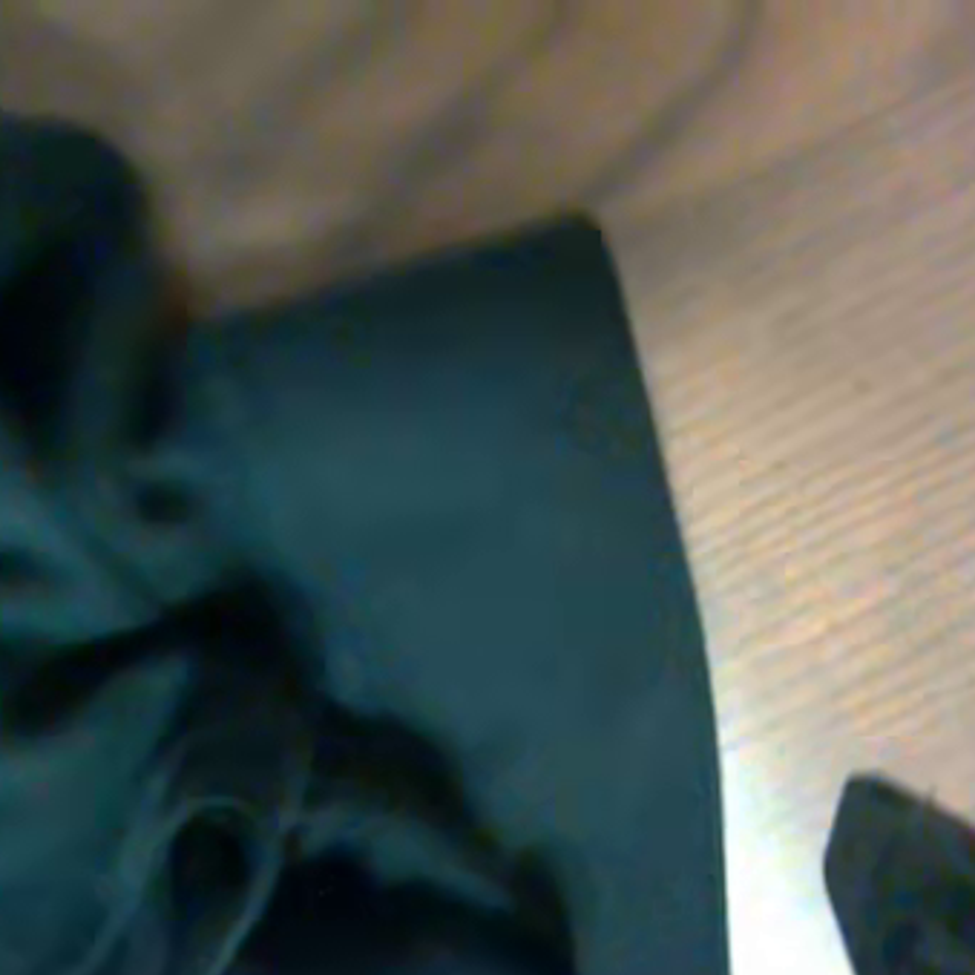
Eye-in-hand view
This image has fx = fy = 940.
<question>How much left-right adjustment before the fingers are lined up with the black garment at pixel (214, 591), in m?</question>
<answer>0.027 m left.</answer>
<question>The black garment at pixel (214, 591) — how far ahead of the fingertips along the approach axis, in m?</question>
<answer>~0.075 m.</answer>
